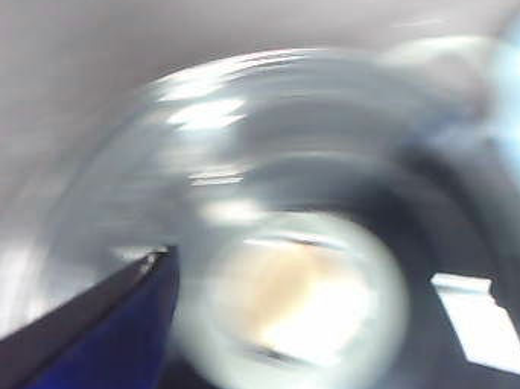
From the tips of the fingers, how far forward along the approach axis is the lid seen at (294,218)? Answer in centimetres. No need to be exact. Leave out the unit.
12

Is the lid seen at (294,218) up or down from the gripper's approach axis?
down

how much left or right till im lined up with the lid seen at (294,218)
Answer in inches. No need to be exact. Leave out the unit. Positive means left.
1

